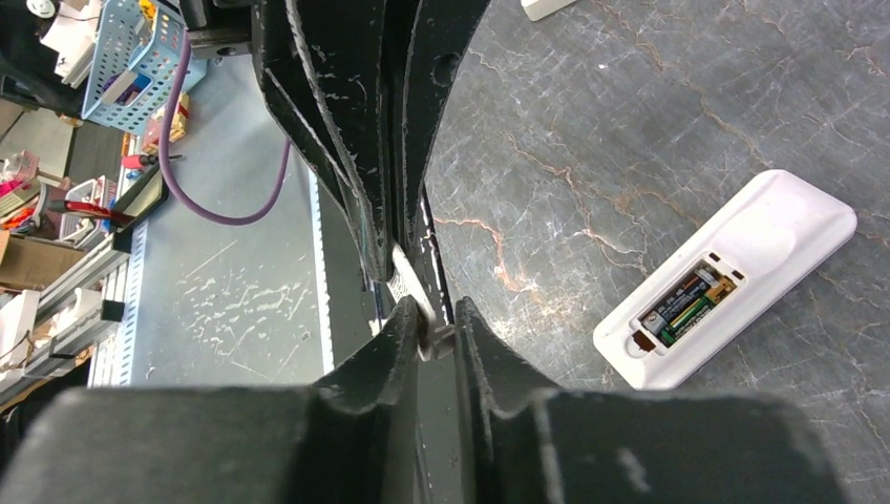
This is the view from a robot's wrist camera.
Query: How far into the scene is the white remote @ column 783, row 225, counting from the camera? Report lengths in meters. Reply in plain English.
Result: The depth of the white remote @ column 783, row 225 is 0.217 meters.
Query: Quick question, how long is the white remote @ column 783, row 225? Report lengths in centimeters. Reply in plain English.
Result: In the real world, the longest dimension of the white remote @ column 783, row 225 is about 12.9 centimeters.
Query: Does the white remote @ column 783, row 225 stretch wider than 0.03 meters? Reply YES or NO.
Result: YES.
